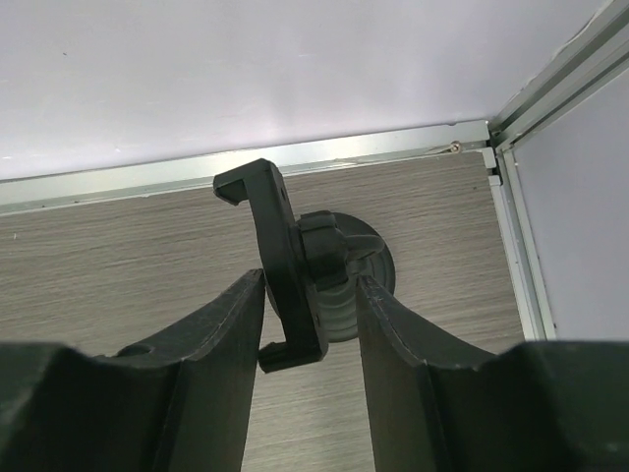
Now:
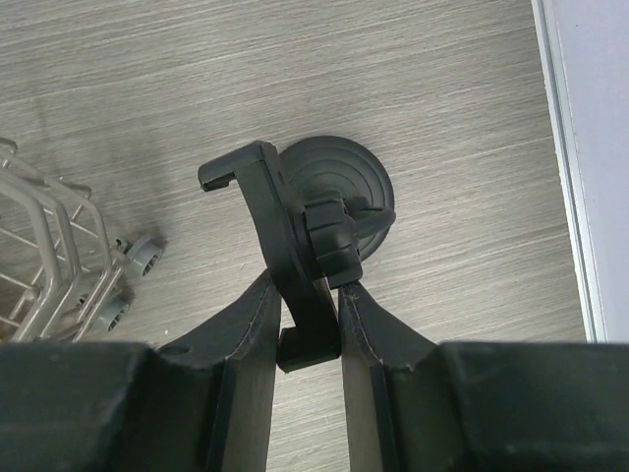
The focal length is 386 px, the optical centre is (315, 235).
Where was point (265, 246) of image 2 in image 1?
moved
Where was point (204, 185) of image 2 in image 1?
moved
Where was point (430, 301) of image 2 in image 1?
out of view
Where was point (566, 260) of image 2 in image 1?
out of view
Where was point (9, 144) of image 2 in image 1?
out of view
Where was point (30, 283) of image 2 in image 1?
out of view
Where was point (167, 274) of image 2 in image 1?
out of view
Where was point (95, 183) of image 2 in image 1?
out of view
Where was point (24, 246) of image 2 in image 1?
out of view
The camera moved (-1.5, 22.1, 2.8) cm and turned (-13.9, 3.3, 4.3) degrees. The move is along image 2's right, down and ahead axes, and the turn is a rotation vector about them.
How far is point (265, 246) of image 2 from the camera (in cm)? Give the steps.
Match in image 1: it moved, so can't triangulate
Estimated depth ≈ 12.2 cm
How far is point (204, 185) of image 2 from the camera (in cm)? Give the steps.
Match in image 1: it moved, so can't triangulate
Estimated depth ≈ 12.7 cm
